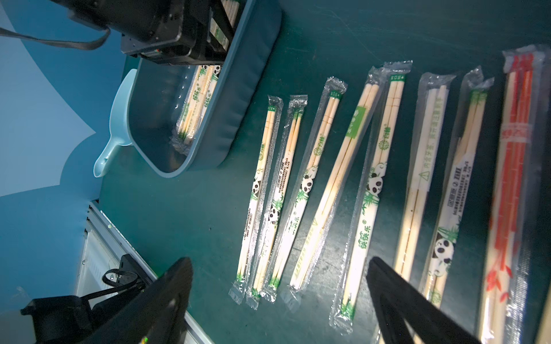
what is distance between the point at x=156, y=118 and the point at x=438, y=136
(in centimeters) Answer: 35.7 cm
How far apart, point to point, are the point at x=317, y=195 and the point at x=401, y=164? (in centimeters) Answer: 7.8 cm
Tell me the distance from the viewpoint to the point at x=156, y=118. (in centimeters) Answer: 30.9 cm
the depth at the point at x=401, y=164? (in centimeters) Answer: 16.3 cm
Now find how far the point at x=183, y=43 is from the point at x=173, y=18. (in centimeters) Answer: 1.7 cm
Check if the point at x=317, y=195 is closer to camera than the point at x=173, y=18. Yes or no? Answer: No
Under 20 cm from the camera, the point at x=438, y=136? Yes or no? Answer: Yes
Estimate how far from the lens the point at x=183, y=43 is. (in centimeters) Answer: 15.1 cm
